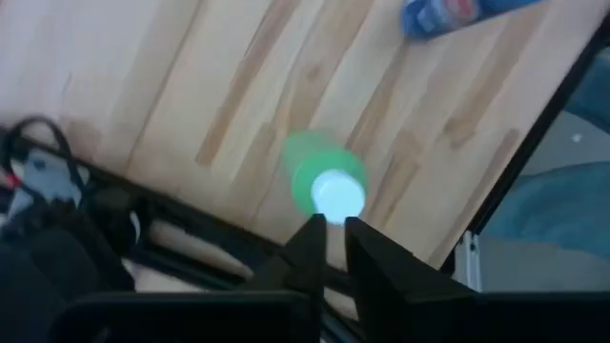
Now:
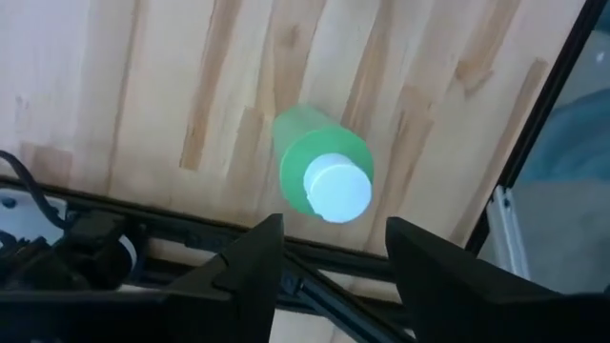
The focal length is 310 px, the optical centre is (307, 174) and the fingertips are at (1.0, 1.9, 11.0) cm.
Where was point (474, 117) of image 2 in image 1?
[455, 167]
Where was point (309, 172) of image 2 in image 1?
[317, 183]
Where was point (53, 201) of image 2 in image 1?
[80, 170]
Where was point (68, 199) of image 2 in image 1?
[90, 170]
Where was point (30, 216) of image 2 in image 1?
[56, 180]
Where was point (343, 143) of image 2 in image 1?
[348, 163]
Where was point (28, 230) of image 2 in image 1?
[52, 190]
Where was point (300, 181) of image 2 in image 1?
[308, 189]
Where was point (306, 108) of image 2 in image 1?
[316, 132]
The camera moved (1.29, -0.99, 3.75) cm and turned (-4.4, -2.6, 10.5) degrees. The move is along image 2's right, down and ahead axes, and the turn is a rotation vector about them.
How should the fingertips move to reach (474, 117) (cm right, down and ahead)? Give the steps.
Same point in image 1: (455, 167)
Lens distortion: small
Without the rotation = (455, 167) rotated by (4.4, 2.6, -10.5) degrees = (468, 114)
Shift in x = 468 - 474 = -6 px, too small to triangulate
Estimated depth ~ 30.6 cm
Right of the camera = (x - centre x) * depth / focal length = (474 - 307) * 30.6 / 310 = 16.5 cm
Down from the camera = (y - centre y) * depth / focal length = (117 - 174) * 30.6 / 310 = -5.6 cm
Offset = (right, down, depth) - fingertips = (16.5, -5.6, 30.6) - (1.0, 1.9, 11.0) = (15.5, -7.5, 19.6) cm
Between the fingers? no
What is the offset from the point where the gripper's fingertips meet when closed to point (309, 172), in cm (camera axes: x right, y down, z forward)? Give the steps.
Same point in image 1: (317, 183)
Lens distortion: small
Without the rotation = (317, 183) rotated by (4.4, 2.6, -10.5) degrees = (330, 156)
Shift in x = 330 - 309 = 21 px
Pixels from centre = 330 - 307 = 23 px
Depth = (focal length * move right - pixels from centre * move ahead) / shift = (310 * 1.29 - 23 * 3.75) / 21 = (399.9 - 86.25) / 21 = 313.65 / 21 = 14.9 cm
Right of the camera = (x - centre x) * depth / focal length = (309 - 307) * 14.9 / 310 = 0.1 cm
Down from the camera = (y - centre y) * depth / focal length = (172 - 174) * 14.9 / 310 = -0.1 cm
Offset = (right, down, depth) - fingertips = (0.1, -0.1, 14.9) - (1.0, 1.9, 11.0) = (-0.9, -2.0, 3.9) cm
Between the fingers? no
